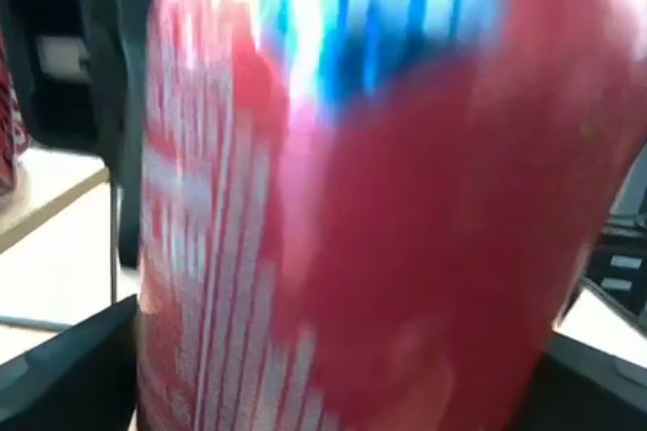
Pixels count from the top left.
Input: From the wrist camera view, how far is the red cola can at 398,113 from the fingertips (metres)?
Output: ~0.068 m.
